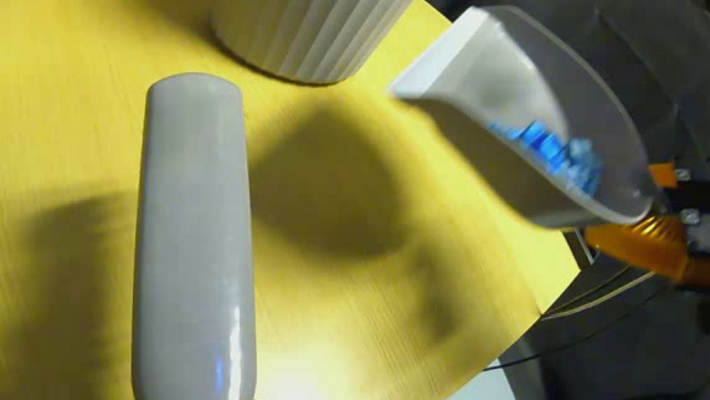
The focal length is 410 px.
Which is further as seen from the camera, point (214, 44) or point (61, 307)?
point (214, 44)

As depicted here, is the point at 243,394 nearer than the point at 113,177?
Yes

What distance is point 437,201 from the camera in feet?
1.329

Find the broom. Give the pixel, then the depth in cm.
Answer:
(193, 265), 10.3 cm

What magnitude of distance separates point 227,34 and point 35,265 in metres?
0.307

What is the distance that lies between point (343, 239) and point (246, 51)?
0.744 feet

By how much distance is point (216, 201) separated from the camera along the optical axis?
114 mm

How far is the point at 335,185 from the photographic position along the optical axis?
1.137 ft

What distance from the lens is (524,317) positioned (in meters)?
0.398

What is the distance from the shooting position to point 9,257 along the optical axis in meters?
0.179

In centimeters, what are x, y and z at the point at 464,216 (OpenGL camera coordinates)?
(12.0, -1.8, -41.7)

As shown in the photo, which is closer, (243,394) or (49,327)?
(243,394)

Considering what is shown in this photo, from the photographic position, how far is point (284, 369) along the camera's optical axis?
0.799 ft

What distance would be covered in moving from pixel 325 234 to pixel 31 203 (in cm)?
22.5

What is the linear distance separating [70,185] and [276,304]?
0.179m

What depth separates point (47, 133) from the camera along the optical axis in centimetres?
23.5

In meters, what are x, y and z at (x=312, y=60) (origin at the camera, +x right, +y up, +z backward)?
(-0.033, 0.155, -0.371)

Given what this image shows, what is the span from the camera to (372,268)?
32.2 cm
